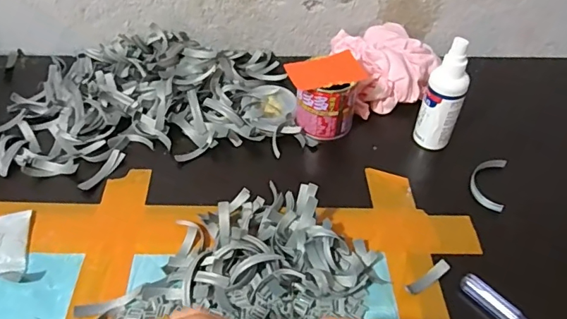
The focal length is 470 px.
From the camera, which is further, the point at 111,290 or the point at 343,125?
the point at 343,125

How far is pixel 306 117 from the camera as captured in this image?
0.519 metres

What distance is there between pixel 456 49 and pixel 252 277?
0.282 metres

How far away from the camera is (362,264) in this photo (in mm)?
409

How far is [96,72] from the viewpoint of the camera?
22.62 inches

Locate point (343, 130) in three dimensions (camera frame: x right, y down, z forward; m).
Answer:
(0.068, -0.033, 0.522)

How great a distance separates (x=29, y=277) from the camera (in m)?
0.396

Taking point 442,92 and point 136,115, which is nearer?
point 442,92

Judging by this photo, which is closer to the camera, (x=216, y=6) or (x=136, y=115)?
(x=136, y=115)

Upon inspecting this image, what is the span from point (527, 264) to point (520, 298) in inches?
2.14

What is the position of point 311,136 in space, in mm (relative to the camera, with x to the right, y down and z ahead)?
(31, -26, 524)

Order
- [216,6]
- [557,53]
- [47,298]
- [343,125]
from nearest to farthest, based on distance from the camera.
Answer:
[47,298] < [343,125] < [216,6] < [557,53]

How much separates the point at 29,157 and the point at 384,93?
15.51 inches

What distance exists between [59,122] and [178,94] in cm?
13.5

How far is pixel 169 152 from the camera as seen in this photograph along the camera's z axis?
0.504 metres

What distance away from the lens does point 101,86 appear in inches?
21.93

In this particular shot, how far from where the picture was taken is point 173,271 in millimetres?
403

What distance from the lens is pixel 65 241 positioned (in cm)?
42.5

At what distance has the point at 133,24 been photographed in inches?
23.69

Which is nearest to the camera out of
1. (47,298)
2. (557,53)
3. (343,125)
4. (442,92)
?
(47,298)

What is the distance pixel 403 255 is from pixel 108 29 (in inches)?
18.17

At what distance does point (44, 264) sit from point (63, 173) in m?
0.105

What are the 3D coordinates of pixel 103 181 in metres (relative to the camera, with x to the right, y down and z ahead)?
(-0.182, 0.021, 0.476)
